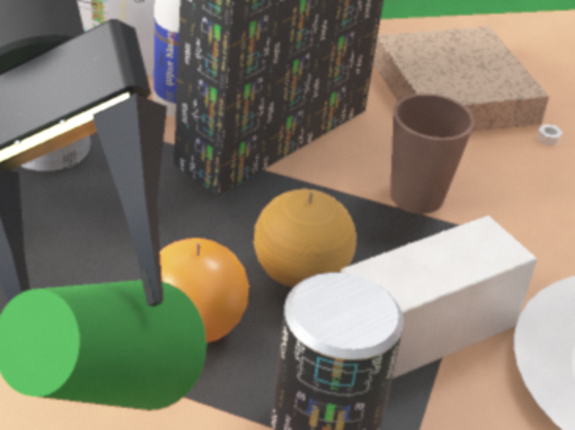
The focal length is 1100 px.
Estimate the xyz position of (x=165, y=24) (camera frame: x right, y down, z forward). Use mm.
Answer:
(-108, -169, 963)

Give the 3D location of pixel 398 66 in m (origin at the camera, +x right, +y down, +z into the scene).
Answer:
(0.106, -0.143, 1.062)

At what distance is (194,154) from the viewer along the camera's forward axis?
0.94m

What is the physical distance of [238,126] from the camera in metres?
0.91

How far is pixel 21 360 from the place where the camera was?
1.879ft

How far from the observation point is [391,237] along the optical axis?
91.8 centimetres

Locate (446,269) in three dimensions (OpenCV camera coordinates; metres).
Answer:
(0.112, 0.038, 0.789)

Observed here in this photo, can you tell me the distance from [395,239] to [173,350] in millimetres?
331

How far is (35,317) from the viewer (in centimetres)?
57.2

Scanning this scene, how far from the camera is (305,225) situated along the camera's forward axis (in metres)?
0.81

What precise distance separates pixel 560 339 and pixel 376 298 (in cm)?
20.1

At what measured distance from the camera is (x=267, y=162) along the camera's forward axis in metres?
0.97

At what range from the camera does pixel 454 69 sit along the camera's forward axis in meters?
1.07

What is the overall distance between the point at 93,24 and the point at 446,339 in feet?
1.56

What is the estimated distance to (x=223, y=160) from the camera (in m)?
0.92
